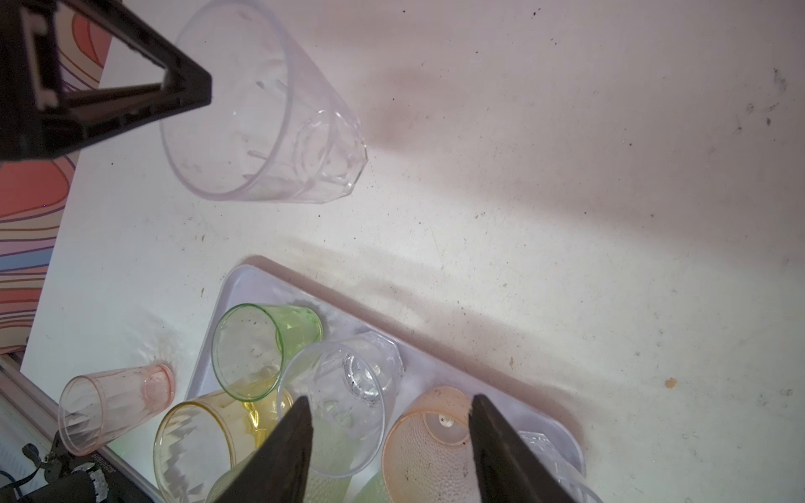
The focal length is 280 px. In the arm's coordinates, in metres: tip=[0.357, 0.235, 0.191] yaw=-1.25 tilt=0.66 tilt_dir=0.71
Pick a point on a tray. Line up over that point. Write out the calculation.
Tray: at (439, 363)
Going straight down, the gripper lands at: (443, 337)
Error right in the picture ≈ -0.004 m
Error up in the picture ≈ -0.022 m
Picture right, in the arm's axes = (cos(yaw), sin(yaw)) = (cos(-1.25), sin(-1.25)) = (0.315, -0.949)
Picture up, in the arm's axes = (-sin(yaw), cos(yaw)) = (0.949, 0.315)
Move = error right × picture right + error up × picture up = -0.004 × (0.315, -0.949) + (-0.022) × (0.949, 0.315) = (-0.022, -0.003) m
New position = tip + move = (0.357, 0.235) + (-0.022, -0.003) = (0.335, 0.232) m
Distance to move = √((-0.022)² + (-0.003)²) = 0.022 m
Lined up before moving (within 0.02 m)? 0.022 ≥ 0.02, so no
